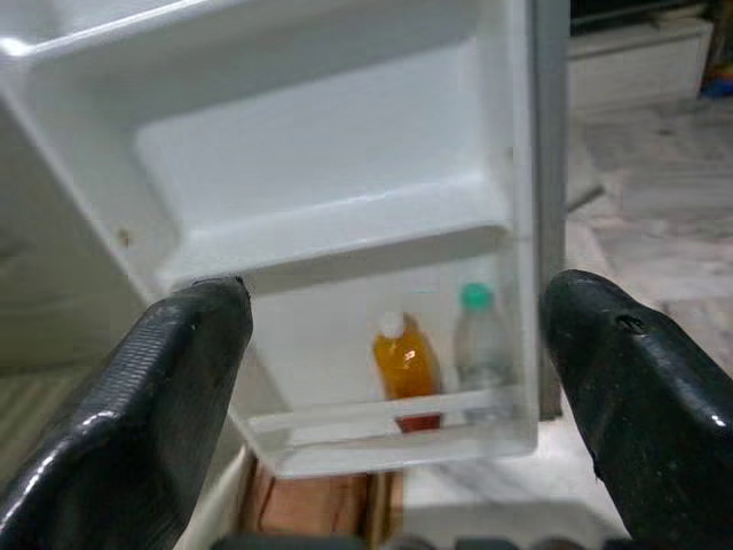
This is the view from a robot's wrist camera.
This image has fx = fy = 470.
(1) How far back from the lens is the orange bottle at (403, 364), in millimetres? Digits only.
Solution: 533
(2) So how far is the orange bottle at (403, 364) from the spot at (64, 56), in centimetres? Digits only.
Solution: 41.6
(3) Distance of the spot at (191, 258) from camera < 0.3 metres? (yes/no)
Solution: no
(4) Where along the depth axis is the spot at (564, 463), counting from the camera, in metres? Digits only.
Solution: 0.845
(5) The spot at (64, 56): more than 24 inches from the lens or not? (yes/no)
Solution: no
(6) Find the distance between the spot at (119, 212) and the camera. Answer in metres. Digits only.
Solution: 0.426
